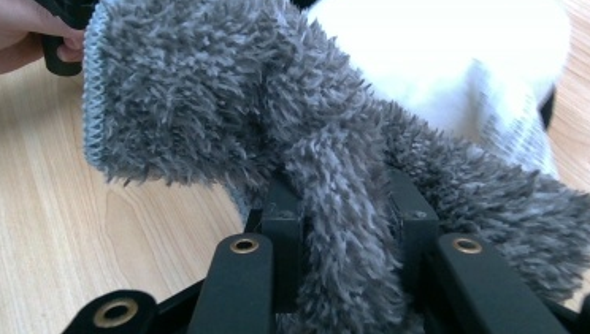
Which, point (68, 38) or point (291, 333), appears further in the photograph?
point (68, 38)

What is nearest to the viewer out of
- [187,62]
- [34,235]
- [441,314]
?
[441,314]

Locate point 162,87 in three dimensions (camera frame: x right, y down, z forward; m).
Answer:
(-0.034, -0.020, 0.090)

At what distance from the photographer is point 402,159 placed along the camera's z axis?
10.3 cm

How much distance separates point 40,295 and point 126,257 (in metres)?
0.057

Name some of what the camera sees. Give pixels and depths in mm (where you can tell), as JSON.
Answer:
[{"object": "panda", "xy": [463, 53]}, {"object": "cloth", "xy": [210, 92], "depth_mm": 92}]

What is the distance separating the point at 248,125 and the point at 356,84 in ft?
0.103

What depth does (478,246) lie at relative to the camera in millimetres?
69

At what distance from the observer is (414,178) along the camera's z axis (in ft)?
0.327

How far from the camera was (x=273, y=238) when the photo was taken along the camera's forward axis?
0.251ft

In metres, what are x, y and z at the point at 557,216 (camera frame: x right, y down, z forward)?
(0.066, 0.012, 0.084)

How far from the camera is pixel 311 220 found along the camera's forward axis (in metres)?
0.080

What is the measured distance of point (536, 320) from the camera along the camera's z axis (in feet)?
0.163

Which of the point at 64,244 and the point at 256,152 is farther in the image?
the point at 64,244

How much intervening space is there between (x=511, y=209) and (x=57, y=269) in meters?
0.263

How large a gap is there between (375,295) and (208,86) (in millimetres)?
65

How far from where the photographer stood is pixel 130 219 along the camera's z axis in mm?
242

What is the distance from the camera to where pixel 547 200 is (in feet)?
0.281
